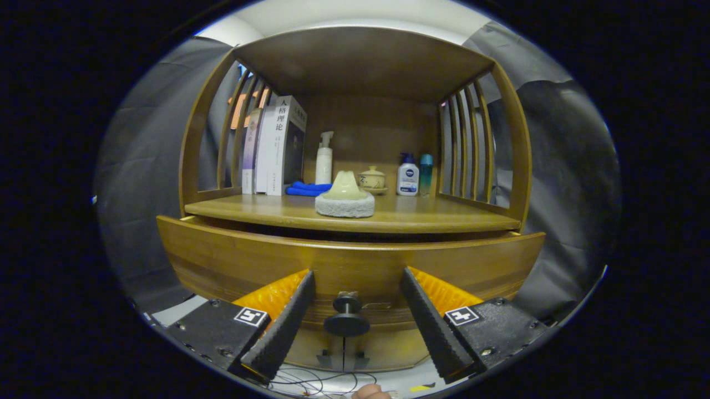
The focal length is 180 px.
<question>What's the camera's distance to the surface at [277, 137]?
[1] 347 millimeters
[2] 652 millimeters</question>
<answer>[1]</answer>
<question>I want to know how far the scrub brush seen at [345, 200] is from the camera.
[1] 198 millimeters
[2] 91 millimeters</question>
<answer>[1]</answer>
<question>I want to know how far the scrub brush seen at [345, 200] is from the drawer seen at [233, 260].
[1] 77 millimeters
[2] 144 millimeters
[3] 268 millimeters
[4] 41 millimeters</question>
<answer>[2]</answer>
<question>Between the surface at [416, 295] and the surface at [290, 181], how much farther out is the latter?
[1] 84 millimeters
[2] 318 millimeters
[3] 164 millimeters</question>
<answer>[2]</answer>
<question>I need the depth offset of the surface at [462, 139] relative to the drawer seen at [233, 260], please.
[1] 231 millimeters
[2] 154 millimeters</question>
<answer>[1]</answer>
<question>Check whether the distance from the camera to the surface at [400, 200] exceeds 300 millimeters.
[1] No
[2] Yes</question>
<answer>[2]</answer>
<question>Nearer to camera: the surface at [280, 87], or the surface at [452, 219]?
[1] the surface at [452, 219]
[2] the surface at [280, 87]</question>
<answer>[1]</answer>
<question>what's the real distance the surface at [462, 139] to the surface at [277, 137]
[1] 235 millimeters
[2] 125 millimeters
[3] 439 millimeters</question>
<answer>[3]</answer>
